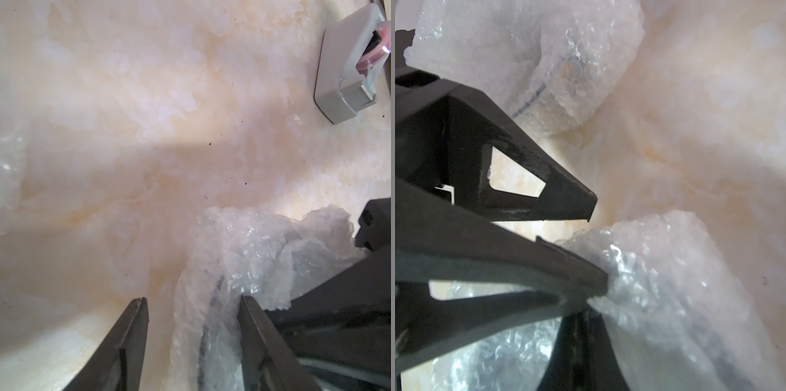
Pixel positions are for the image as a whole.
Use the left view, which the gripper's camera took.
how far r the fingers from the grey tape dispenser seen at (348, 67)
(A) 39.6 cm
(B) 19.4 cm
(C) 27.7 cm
C
